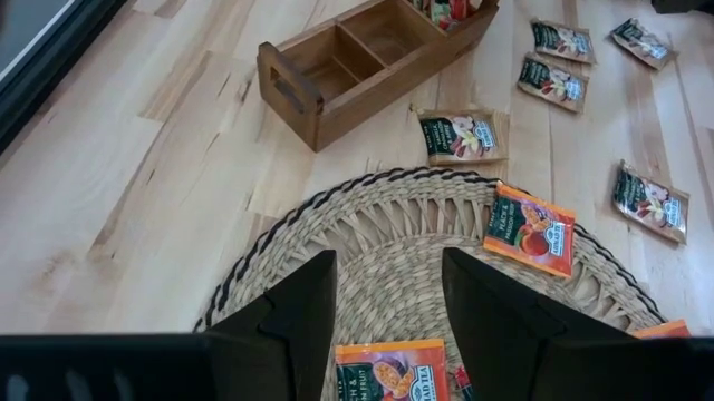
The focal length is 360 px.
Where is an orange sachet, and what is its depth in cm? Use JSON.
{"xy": [529, 234], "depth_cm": 29.8}
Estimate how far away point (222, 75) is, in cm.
33.5
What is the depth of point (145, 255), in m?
0.26
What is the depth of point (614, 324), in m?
0.29
